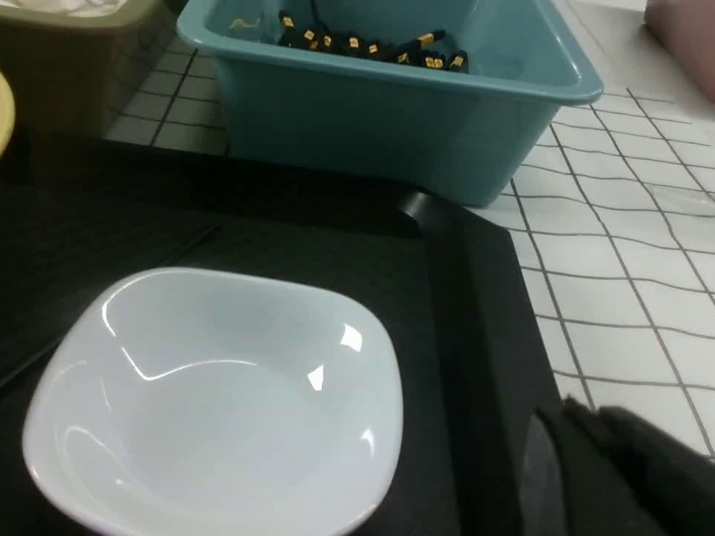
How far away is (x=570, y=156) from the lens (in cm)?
50.3

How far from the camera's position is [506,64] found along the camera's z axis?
51.7cm

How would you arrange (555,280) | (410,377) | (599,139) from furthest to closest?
(599,139) → (555,280) → (410,377)

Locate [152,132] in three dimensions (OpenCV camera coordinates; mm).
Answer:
(-135, -89, 444)

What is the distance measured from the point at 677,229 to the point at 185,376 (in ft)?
1.077

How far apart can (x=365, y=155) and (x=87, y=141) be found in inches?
6.32

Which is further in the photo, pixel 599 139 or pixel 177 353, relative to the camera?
pixel 599 139

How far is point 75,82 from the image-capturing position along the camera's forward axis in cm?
37.2

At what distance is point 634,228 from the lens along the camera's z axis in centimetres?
43.3

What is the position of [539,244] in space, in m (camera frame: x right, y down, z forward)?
(0.107, -0.014, 0.403)

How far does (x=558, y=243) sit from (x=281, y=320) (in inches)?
7.74

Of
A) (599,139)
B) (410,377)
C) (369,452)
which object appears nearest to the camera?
(369,452)

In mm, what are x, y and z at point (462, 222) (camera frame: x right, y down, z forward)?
(56, -24, 363)

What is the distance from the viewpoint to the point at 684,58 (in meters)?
0.697

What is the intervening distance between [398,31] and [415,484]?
1.522ft

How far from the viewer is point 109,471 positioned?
0.216 meters

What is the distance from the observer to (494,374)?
0.892 ft

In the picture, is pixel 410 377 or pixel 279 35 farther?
pixel 279 35

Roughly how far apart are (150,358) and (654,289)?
0.901 feet

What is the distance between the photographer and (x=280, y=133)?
0.389 metres

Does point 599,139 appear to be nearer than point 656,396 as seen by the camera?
No

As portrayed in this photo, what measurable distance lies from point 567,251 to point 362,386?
0.194 m

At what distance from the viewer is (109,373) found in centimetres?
25.0
